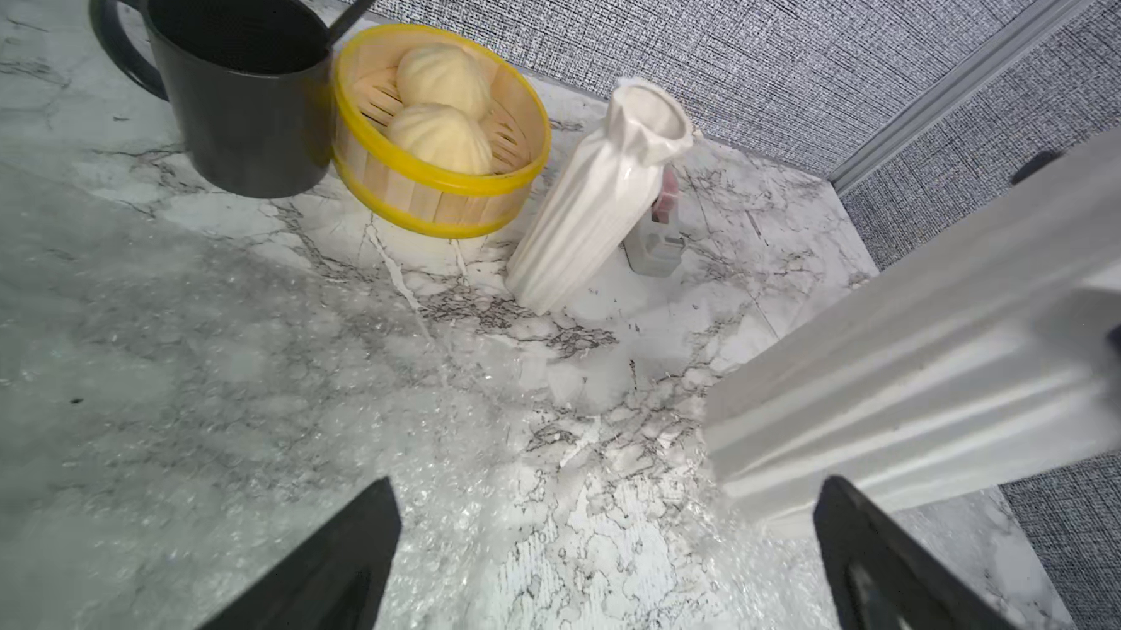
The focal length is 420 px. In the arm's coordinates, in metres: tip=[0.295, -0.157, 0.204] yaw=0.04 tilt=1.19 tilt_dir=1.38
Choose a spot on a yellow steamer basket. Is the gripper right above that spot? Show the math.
Yellow steamer basket: at (439, 195)
Where the gripper would land: (422, 563)
Gap right in the image ~ -0.045 m, ignoring height (the point only appears right of the landing spot because of the viewpoint)
Gap up in the image ~ 0.198 m
Image right, in the arm's axes = (cos(yaw), sin(yaw)) = (cos(0.04), sin(0.04)) = (0.999, 0.040)
Image up, in the arm's axes = (-sin(yaw), cos(yaw)) = (-0.040, 0.999)
Move = gap right * image right + gap up * image up = -0.045 * (0.999, 0.040) + 0.198 * (-0.040, 0.999) = (-0.053, 0.196) m
New position = tip + move = (0.295, -0.157) + (-0.053, 0.196) = (0.242, 0.039) m
Length of the move = sqrt((-0.053)**2 + 0.196**2) = 0.203 m
Lined up (within 0.02 m)? 0.203 >= 0.02, so no
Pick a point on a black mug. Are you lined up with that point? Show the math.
Black mug: at (243, 90)
Where the gripper would land: (422, 563)
Gap right in the image ~ -0.153 m
Gap up in the image ~ 0.183 m
Image right, in the arm's axes = (cos(yaw), sin(yaw)) = (cos(0.04), sin(0.04)) = (0.999, 0.040)
Image up, in the arm's axes = (-sin(yaw), cos(yaw)) = (-0.040, 0.999)
Move = gap right * image right + gap up * image up = -0.153 * (0.999, 0.040) + 0.183 * (-0.040, 0.999) = (-0.160, 0.177) m
New position = tip + move = (0.295, -0.157) + (-0.160, 0.177) = (0.135, 0.020) m
Length of the move = sqrt((-0.160)**2 + 0.177**2) = 0.239 m
Lined up (within 0.02 m)? 0.239 >= 0.02, so no
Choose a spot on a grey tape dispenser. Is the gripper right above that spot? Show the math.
Grey tape dispenser: at (655, 247)
Where the gripper would land: (422, 563)
Gap right in the image ~ 0.149 m
Gap up in the image ~ 0.234 m
Image right, in the arm's axes = (cos(yaw), sin(yaw)) = (cos(0.04), sin(0.04)) = (0.999, 0.040)
Image up, in the arm's axes = (-sin(yaw), cos(yaw)) = (-0.040, 0.999)
Move = gap right * image right + gap up * image up = 0.149 * (0.999, 0.040) + 0.234 * (-0.040, 0.999) = (0.139, 0.240) m
New position = tip + move = (0.295, -0.157) + (0.139, 0.240) = (0.434, 0.083) m
Length of the move = sqrt(0.139**2 + 0.240**2) = 0.277 m
Lined up (within 0.02 m)? 0.277 >= 0.02, so no
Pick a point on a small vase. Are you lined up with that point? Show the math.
Small vase: at (590, 201)
Where the gripper would land: (422, 563)
Gap right in the image ~ 0.033 m
Gap up in the image ~ 0.160 m
Image right, in the arm's axes = (cos(yaw), sin(yaw)) = (cos(0.04), sin(0.04)) = (0.999, 0.040)
Image up, in the arm's axes = (-sin(yaw), cos(yaw)) = (-0.040, 0.999)
Move = gap right * image right + gap up * image up = 0.033 * (0.999, 0.040) + 0.160 * (-0.040, 0.999) = (0.027, 0.161) m
New position = tip + move = (0.295, -0.157) + (0.027, 0.161) = (0.322, 0.004) m
Length of the move = sqrt(0.027**2 + 0.161**2) = 0.163 m
Lined up (within 0.02 m)? 0.163 >= 0.02, so no
